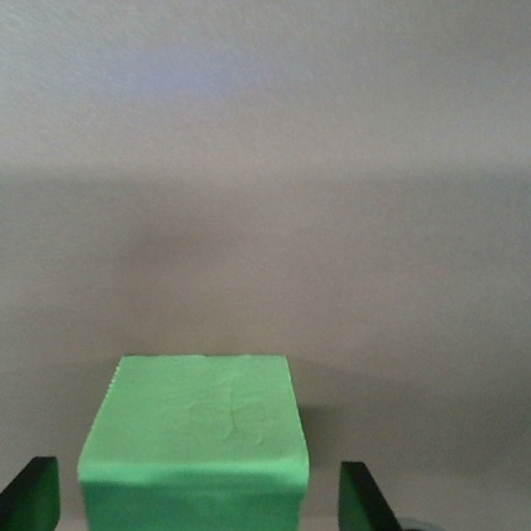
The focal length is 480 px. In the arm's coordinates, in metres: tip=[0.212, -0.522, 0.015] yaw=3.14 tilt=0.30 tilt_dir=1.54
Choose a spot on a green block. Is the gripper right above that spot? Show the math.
Green block: pixel (194, 465)
Where the gripper would land: (200, 486)
Gap right in the image ≈ 0.003 m
Gap up in the image ≈ 0.039 m
Image right, in the arm's axes = (cos(yaw), sin(yaw)) = (cos(3.14), sin(3.14)) = (-1.000, 0.002)
Image up, in the arm's axes = (-sin(yaw), cos(yaw)) = (-0.002, -1.000)
Move = gap right × image right + gap up × image up = 0.003 × (-1.000, 0.002) + 0.039 × (-0.002, -1.000) = (-0.003, -0.039) m
Target = tip + move = (0.212, -0.522) + (-0.003, -0.039) = (0.209, -0.561) m
Distance to move = √((-0.003)² + (-0.039)²) = 0.039 m
Lined up (within 0.02 m)? 0.039 ≥ 0.02, so no
